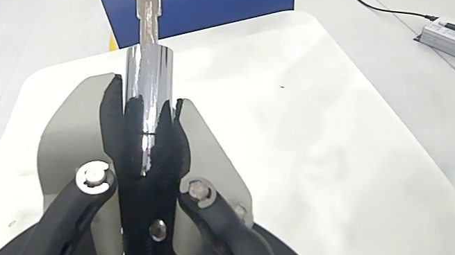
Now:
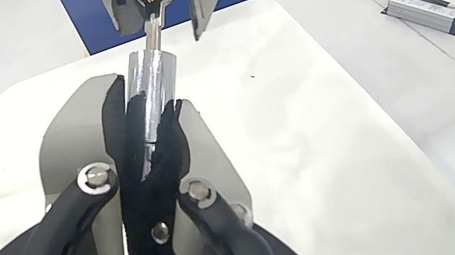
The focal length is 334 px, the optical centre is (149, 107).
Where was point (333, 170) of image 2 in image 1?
[357, 188]
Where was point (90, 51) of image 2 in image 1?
[119, 44]
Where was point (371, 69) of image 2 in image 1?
[398, 95]
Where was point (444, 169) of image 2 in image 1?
out of view
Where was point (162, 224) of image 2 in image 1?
moved
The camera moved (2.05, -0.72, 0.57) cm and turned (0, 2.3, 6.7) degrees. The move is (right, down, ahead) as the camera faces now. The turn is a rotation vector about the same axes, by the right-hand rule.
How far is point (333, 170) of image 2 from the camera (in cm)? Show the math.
Match in image 1: (357, 188)
Lens distortion: too large to triangulate
Depth by eye ≈ 36.8 cm
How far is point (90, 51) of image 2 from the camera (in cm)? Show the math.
Match in image 1: (119, 44)
Lens distortion: small
Corrected for the turn = (119, 44) rotated by (0, -2.3, -6.7) degrees = (98, 48)
Disparity in x = 98 - 90 = 8 px, too small to triangulate
Depth by eye ≈ 77.6 cm
